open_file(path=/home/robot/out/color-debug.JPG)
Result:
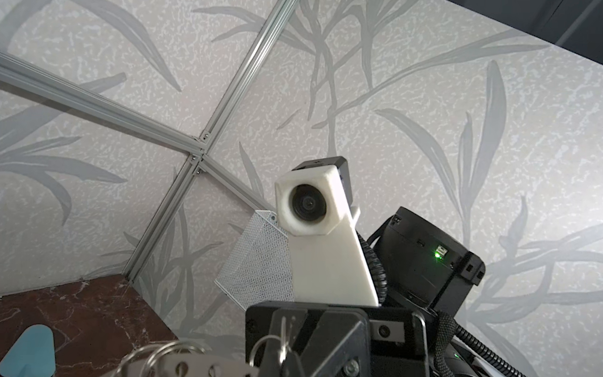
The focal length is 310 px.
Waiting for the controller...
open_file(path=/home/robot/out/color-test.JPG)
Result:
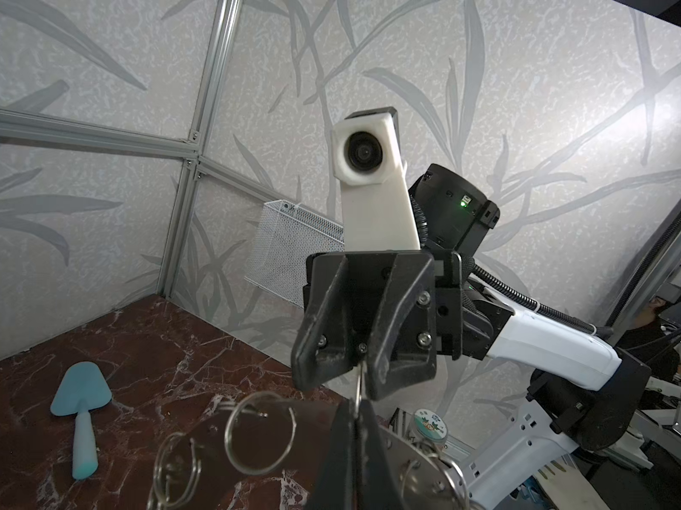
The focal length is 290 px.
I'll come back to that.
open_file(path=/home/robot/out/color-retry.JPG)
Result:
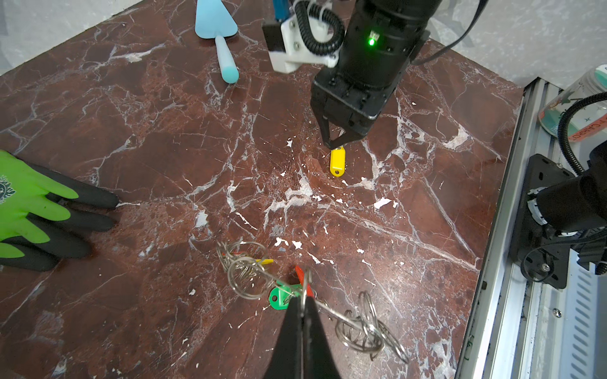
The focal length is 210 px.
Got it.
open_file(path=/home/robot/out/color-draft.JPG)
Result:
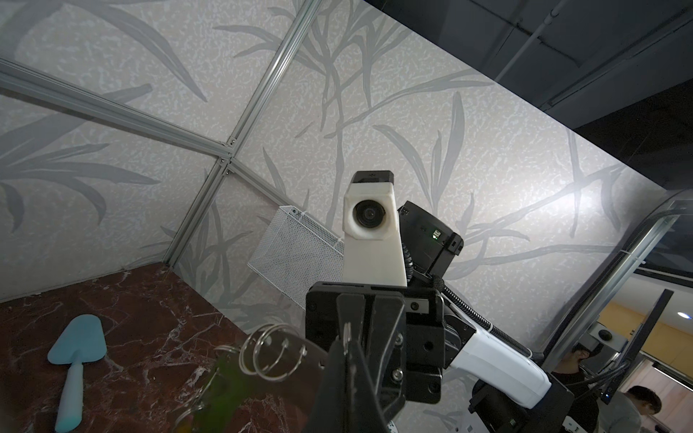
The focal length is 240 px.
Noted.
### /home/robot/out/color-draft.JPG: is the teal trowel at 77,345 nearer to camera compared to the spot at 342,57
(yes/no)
yes

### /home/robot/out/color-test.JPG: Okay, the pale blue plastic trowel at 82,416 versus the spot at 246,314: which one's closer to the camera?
the pale blue plastic trowel at 82,416

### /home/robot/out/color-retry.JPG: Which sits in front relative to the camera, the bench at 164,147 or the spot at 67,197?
the spot at 67,197

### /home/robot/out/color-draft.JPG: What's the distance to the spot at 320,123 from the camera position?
73 centimeters

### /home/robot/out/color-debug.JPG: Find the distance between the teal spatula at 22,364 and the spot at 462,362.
60 centimeters

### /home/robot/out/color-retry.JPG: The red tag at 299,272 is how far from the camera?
25 centimeters

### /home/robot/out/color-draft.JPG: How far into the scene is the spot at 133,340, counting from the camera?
51 centimeters

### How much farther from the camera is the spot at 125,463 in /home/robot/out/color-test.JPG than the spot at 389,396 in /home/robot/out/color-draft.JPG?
30 centimeters

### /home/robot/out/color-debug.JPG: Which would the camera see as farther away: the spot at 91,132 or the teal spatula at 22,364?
the spot at 91,132

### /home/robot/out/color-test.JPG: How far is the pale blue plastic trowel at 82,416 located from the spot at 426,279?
60 centimeters

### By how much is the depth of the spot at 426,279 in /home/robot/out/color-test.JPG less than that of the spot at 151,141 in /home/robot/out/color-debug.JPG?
52 centimeters

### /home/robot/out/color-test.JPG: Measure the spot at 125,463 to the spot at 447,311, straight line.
55 centimeters

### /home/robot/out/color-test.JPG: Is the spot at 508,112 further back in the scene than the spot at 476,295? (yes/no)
yes

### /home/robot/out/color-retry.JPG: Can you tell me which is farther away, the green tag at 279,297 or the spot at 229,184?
the spot at 229,184

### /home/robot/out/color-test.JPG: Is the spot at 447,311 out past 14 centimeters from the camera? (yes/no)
yes

